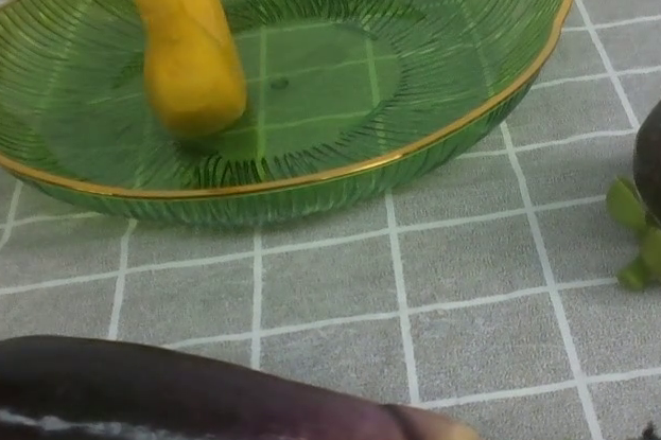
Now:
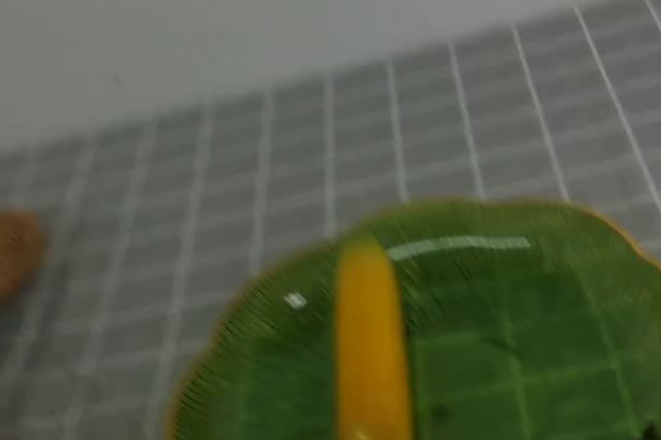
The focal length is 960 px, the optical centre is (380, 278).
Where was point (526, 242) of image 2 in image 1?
out of view
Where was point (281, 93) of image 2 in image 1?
out of view
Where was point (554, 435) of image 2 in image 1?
[405, 100]
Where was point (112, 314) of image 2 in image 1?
out of view
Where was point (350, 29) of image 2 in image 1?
out of view
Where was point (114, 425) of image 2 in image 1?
out of view
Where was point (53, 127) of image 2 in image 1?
out of view
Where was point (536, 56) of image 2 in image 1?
out of view
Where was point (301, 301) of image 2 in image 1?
out of view
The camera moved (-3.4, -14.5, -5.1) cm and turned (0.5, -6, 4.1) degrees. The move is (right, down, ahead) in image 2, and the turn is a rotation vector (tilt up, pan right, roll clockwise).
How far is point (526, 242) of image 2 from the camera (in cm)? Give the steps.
In image 1: out of view, so can't triangulate
Estimated depth ≈ 50.2 cm
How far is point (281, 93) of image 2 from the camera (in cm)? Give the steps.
In image 1: out of view, so can't triangulate
Estimated depth ≈ 74.2 cm
